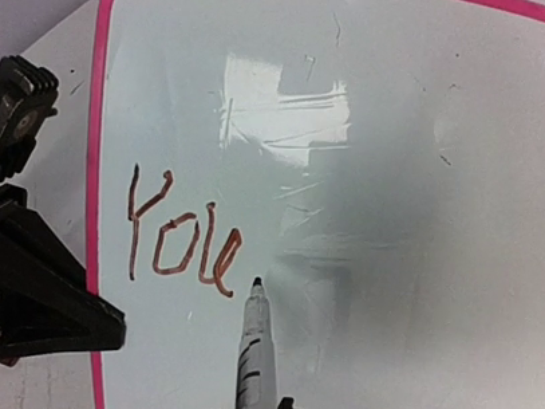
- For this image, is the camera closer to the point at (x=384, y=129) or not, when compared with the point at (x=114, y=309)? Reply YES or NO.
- YES
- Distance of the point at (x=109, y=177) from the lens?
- 17.9 centimeters
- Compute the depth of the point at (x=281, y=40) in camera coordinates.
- 14.8 centimeters
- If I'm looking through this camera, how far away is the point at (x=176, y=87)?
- 16.1 centimeters
